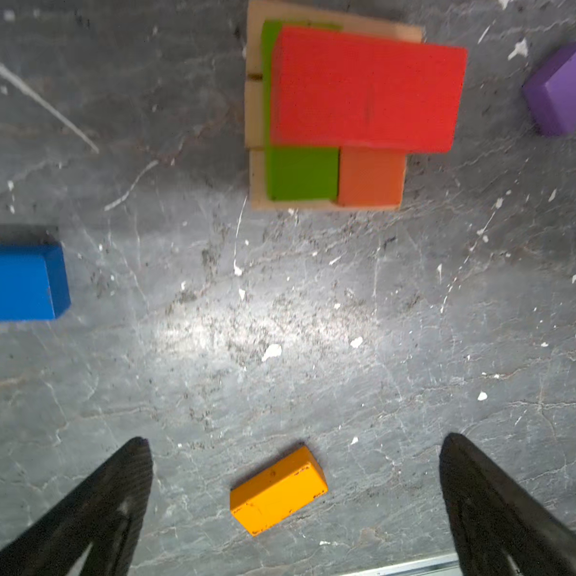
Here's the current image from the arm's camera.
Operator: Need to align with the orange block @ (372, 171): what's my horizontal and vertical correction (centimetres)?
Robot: right: 3.4 cm, up: 6.2 cm
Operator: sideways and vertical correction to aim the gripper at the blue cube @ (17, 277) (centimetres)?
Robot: left: 11.8 cm, up: 2.4 cm
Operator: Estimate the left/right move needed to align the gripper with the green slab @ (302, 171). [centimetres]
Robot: right: 0.4 cm
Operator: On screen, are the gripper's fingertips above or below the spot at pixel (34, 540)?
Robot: above
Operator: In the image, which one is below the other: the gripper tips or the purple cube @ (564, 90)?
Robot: the gripper tips
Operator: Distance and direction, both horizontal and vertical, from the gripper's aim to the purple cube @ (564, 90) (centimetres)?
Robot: right: 13.5 cm, up: 9.1 cm
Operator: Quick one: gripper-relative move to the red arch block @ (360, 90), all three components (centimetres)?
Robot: right: 2.0 cm, up: 8.9 cm, forward: 4.9 cm
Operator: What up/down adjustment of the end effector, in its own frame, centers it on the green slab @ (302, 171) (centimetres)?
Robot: up: 6.3 cm
